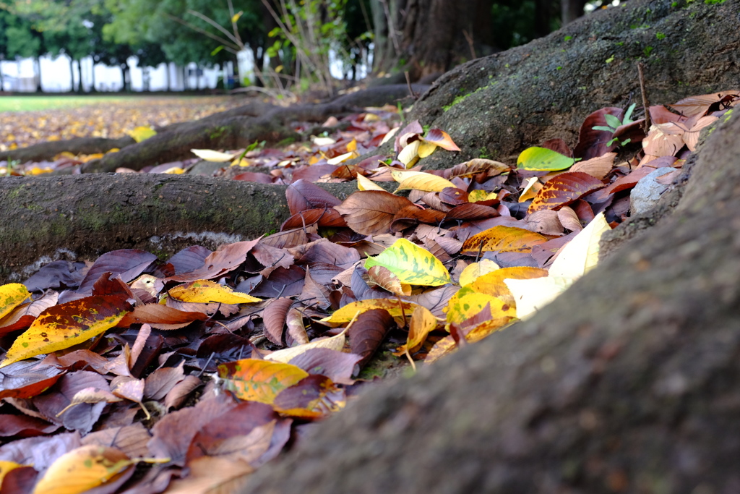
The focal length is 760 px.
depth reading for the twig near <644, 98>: 789 millimeters.
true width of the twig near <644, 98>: 5 millimeters.
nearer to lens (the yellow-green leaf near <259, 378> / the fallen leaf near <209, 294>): The yellow-green leaf.
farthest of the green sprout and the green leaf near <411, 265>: The green sprout.
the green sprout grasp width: 55 millimeters.
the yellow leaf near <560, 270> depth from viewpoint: 577 millimeters.
